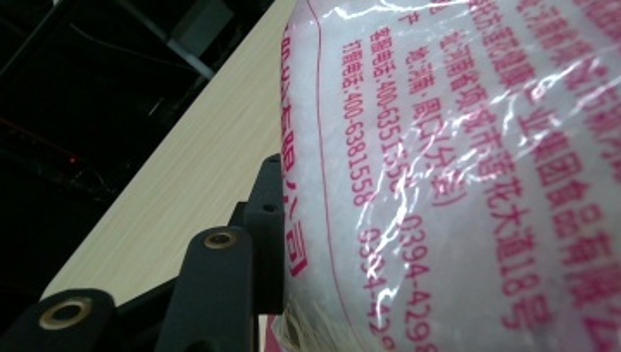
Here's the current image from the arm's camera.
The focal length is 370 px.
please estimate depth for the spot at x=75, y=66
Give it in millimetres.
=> I'd say 1413mm.
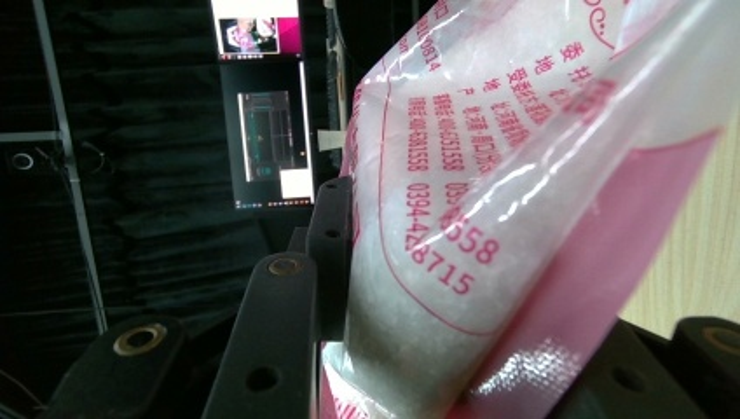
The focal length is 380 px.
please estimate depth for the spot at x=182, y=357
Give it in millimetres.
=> I'd say 60mm.
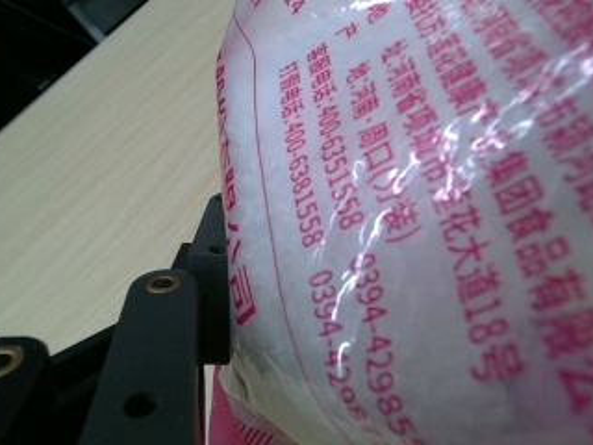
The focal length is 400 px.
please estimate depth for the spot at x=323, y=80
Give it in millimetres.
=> I'd say 61mm.
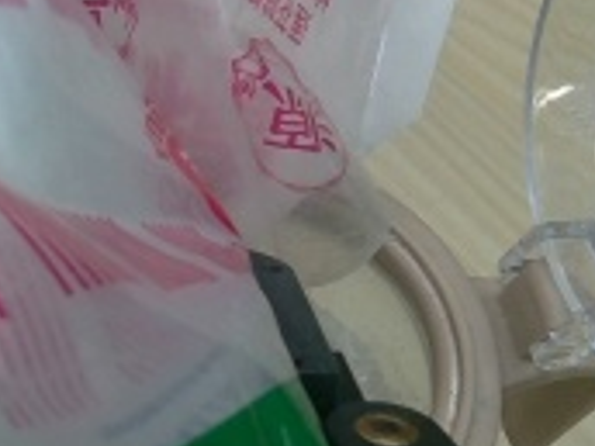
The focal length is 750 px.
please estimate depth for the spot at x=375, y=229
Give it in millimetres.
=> I'd say 134mm.
